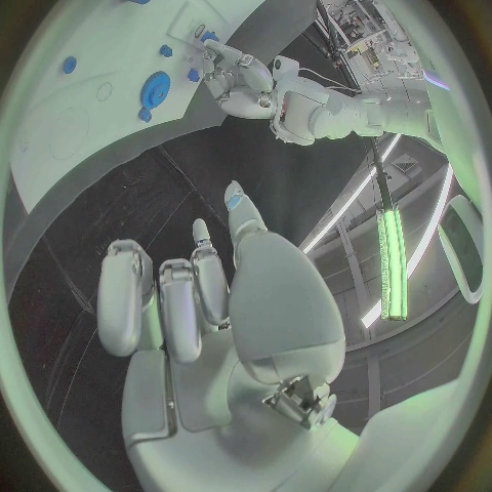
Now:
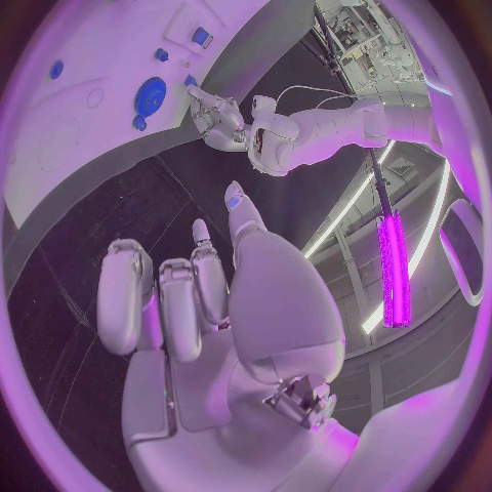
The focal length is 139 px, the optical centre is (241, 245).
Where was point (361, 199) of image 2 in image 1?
[364, 193]
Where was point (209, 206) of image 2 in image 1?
[211, 197]
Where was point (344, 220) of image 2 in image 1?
[347, 214]
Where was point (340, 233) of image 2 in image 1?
[342, 227]
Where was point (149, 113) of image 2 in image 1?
[154, 105]
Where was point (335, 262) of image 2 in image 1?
[336, 256]
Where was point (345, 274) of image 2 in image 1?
[347, 268]
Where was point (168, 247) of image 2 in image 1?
[171, 236]
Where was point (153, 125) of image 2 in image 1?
[158, 116]
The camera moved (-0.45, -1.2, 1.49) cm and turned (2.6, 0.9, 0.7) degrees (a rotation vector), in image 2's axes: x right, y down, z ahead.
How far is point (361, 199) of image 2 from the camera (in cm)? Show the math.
Match in image 1: (364, 193)
Lens distortion: too large to triangulate
Depth by eye ≈ 226.0 cm
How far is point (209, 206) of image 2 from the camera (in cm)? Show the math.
Match in image 1: (211, 197)
Lens distortion: too large to triangulate
Depth by eye ≈ 101.0 cm
